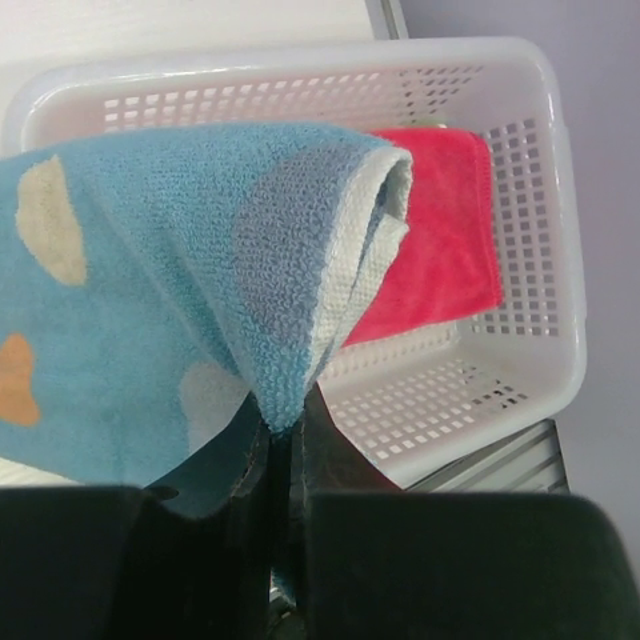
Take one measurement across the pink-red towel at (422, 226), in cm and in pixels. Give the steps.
Physical size ≈ 14.7 cm
Opposite edges: (422, 128), (422, 326)
Apparent size = 326 - 128 = 198 px
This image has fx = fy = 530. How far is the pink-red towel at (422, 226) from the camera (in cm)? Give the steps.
Distance = focal length · physical size / apparent size = 530 · 14.7 / 198 = 39.3 cm
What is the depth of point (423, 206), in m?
0.385
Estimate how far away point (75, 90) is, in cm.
24.3
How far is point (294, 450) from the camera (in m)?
0.094
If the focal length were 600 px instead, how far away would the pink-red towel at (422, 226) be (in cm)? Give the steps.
Distance = focal length · physical size / apparent size = 600 · 14.7 / 198 = 44.5 cm
